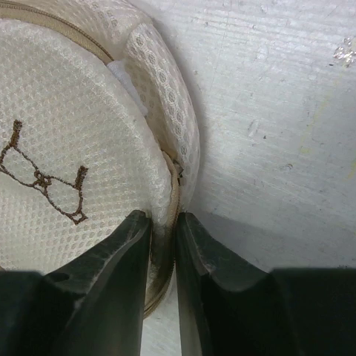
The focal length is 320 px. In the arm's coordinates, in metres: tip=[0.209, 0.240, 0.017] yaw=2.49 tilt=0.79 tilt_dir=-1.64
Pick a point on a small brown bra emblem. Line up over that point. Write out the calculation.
Small brown bra emblem: pixel (44, 179)
Going straight down, the gripper lands at: (161, 216)
Error right in the image ≈ -0.059 m
Error up in the image ≈ 0.014 m
Image right, in the arm's axes = (cos(yaw), sin(yaw)) = (cos(2.49), sin(2.49)) = (-0.795, 0.606)
Image up, in the arm's axes = (-sin(yaw), cos(yaw)) = (-0.606, -0.795)
Move = error right × image right + error up × image up = -0.059 × (-0.795, 0.606) + 0.014 × (-0.606, -0.795) = (0.038, -0.047) m
Target = tip + move = (0.209, 0.240) + (0.038, -0.047) = (0.247, 0.193) m
Length of the move = √(0.038² + (-0.047)²) = 0.060 m
Already lined up (within 0.02 m)? 0.060 ≥ 0.02, so no
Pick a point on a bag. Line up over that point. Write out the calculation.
Bag: pixel (4, 126)
Going straight down, the gripper lands at: (161, 216)
Error right in the image ≈ -0.076 m
Error up in the image ≈ 0.040 m
Image right, in the arm's axes = (cos(yaw), sin(yaw)) = (cos(2.49), sin(2.49)) = (-0.795, 0.606)
Image up, in the arm's axes = (-sin(yaw), cos(yaw)) = (-0.606, -0.795)
Move = error right × image right + error up × image up = -0.076 × (-0.795, 0.606) + 0.040 × (-0.606, -0.795) = (0.036, -0.078) m
Target = tip + move = (0.209, 0.240) + (0.036, -0.078) = (0.245, 0.162) m
Length of the move = √(0.036² + (-0.078)²) = 0.086 m
Already lined up (within 0.02 m)? 0.086 ≥ 0.02, so no
